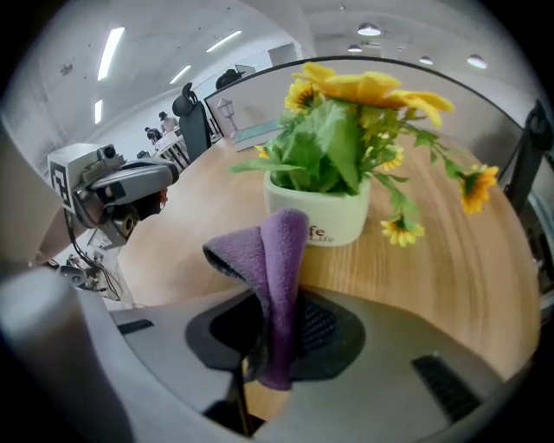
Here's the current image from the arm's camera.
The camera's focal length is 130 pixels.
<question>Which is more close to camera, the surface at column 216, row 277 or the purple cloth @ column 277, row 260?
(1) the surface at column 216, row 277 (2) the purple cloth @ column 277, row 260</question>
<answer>2</answer>
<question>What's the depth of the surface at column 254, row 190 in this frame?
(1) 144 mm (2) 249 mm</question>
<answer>2</answer>
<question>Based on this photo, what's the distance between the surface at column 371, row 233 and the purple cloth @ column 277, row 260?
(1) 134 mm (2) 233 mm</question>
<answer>1</answer>
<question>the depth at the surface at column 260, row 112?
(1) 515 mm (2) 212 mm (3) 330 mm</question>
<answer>1</answer>
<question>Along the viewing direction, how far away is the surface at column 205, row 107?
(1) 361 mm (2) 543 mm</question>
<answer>2</answer>
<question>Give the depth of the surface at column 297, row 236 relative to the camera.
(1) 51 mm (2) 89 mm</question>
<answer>2</answer>
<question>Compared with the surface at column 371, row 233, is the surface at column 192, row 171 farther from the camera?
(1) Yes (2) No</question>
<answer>1</answer>
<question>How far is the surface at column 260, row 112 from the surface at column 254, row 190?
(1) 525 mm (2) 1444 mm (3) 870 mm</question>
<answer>1</answer>
